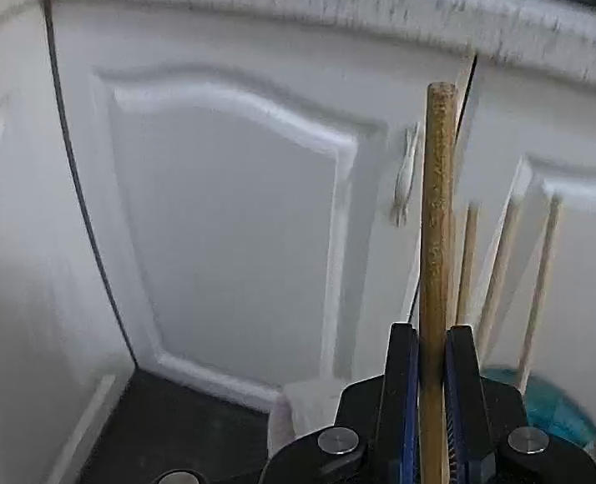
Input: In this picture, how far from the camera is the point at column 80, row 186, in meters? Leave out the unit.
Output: 0.639
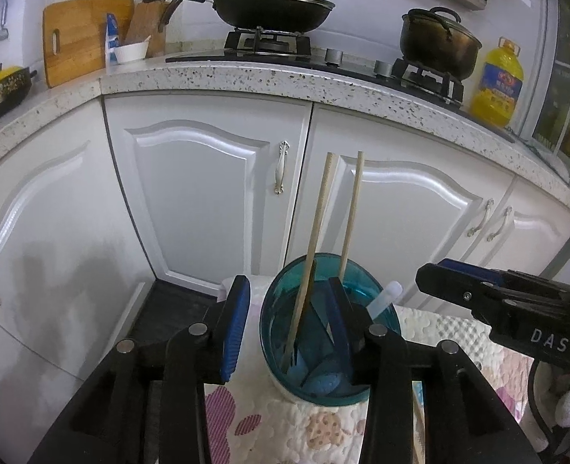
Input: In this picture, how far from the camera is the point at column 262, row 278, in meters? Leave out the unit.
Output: 0.365
